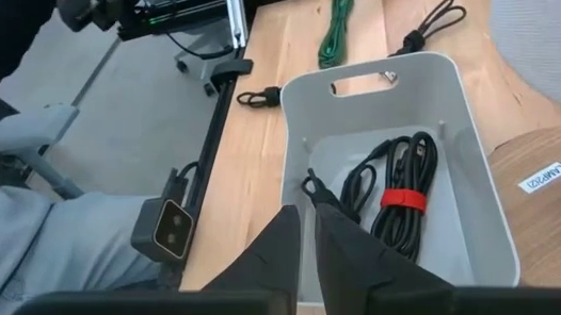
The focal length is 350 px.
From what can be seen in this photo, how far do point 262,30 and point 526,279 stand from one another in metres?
0.463

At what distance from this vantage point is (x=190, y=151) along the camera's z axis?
5.437 feet

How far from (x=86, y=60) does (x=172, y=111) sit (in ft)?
4.417

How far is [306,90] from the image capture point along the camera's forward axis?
31.2 cm

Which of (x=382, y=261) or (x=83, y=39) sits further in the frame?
(x=83, y=39)

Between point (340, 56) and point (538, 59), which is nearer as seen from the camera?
point (538, 59)

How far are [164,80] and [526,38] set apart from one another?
7.324 feet

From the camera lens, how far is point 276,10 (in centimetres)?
56.4

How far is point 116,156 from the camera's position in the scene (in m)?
1.819

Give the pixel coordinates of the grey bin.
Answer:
[491,196]

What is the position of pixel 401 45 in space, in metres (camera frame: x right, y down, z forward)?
(0.145, -0.135, 0.414)

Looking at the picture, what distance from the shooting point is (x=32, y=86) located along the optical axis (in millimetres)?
2718

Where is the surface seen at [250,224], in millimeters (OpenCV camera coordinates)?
(-29, 63, 327)

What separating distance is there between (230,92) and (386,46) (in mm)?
206

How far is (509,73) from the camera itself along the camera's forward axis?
1.116 feet

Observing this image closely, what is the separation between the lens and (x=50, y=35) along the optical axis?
3317mm

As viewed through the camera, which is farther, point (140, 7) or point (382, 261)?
point (140, 7)

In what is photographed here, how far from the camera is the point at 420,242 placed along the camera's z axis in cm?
26.2
